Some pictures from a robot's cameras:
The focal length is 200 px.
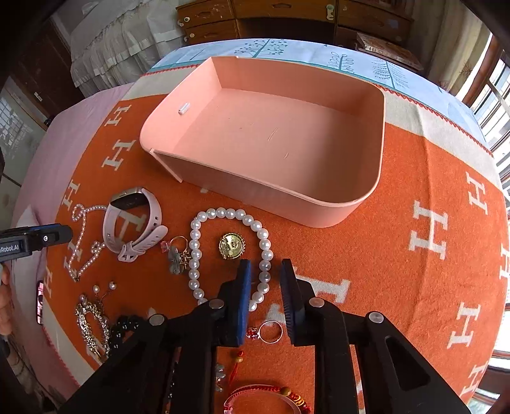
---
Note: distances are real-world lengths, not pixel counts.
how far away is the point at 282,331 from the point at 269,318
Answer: 13 mm
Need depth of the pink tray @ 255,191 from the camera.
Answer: 112 mm
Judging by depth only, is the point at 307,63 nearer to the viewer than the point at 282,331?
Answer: no
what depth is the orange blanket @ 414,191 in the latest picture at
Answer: 133 mm
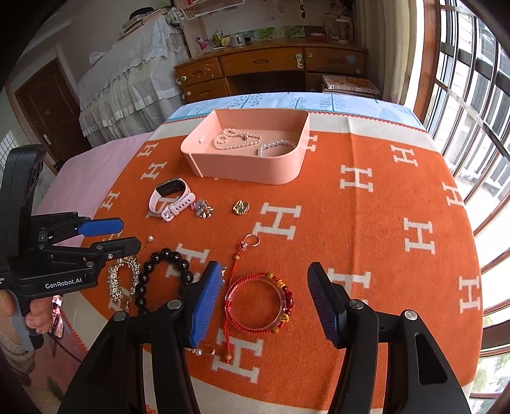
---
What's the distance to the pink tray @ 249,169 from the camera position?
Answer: 239 mm
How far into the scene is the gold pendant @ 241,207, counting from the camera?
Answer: 235 mm
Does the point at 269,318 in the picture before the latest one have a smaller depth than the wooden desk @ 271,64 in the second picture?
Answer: yes
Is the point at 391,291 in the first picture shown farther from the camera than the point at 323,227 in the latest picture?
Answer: no
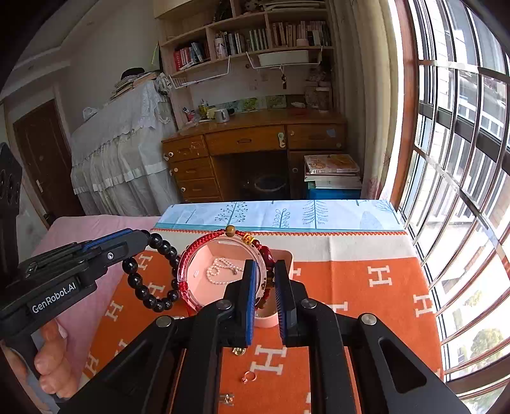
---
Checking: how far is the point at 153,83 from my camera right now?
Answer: 1022 mm
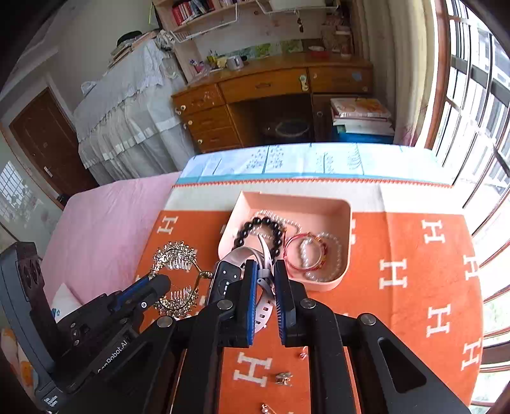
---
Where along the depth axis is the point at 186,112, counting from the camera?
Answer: 1076 mm
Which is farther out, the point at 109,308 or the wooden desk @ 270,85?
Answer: the wooden desk @ 270,85
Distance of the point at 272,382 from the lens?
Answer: 190 mm
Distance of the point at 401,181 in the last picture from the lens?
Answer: 311 mm
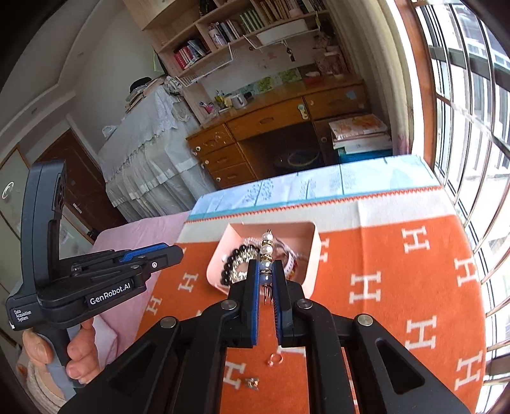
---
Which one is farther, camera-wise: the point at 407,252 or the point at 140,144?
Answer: the point at 140,144
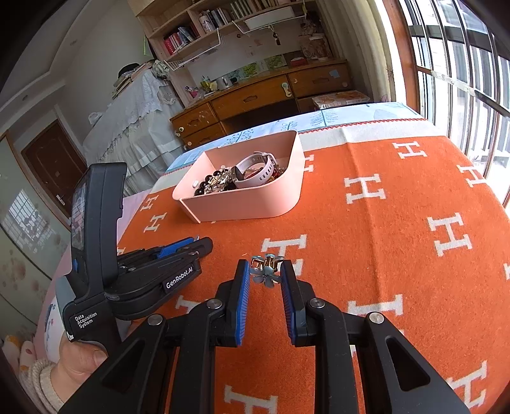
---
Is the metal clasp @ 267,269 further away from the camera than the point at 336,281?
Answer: no
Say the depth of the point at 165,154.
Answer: 1261 mm
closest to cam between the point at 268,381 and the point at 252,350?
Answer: the point at 268,381
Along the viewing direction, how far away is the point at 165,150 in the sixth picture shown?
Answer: 1256 mm
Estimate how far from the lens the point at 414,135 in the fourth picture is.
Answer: 487 mm
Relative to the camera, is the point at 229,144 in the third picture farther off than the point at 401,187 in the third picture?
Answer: yes
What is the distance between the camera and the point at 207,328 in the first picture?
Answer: 63 mm
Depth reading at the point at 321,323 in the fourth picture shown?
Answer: 63 mm
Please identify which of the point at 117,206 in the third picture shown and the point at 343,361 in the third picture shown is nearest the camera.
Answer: the point at 343,361 in the third picture shown
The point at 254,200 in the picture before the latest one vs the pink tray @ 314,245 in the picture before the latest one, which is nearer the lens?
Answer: the pink tray @ 314,245 in the picture before the latest one
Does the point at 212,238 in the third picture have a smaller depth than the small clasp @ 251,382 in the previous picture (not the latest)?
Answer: yes
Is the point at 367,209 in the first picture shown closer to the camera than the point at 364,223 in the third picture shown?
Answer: yes
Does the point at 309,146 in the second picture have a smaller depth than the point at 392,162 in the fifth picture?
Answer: yes
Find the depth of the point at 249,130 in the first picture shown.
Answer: 166 mm
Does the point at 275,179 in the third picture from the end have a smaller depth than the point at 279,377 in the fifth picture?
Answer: no
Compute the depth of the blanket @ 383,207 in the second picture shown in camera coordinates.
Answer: 206 mm
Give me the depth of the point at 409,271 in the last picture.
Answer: 124 mm
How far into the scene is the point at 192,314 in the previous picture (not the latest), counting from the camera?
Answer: 330 mm
